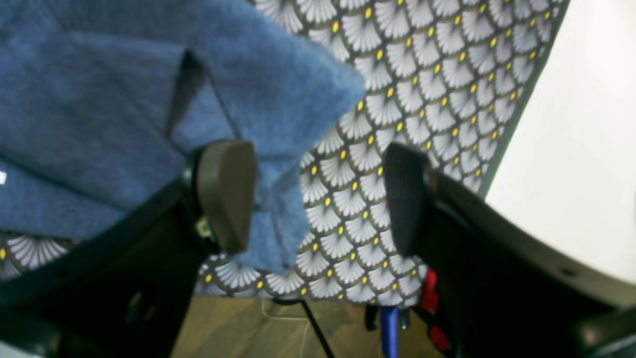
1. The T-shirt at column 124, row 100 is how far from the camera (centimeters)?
13.0 cm
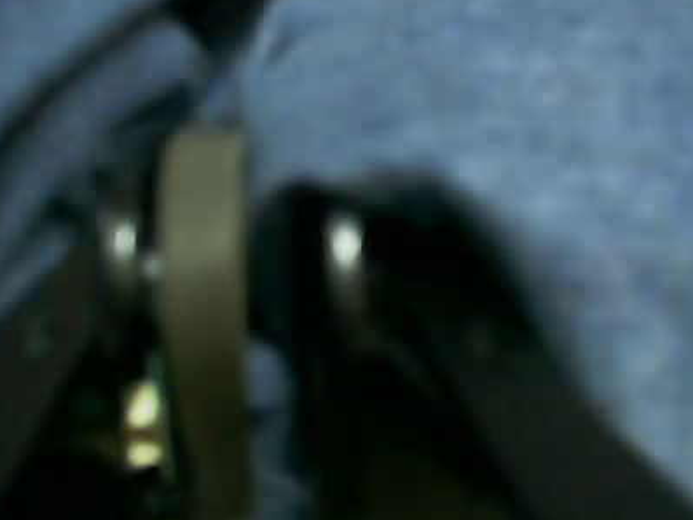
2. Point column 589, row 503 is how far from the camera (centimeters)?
6.5 cm
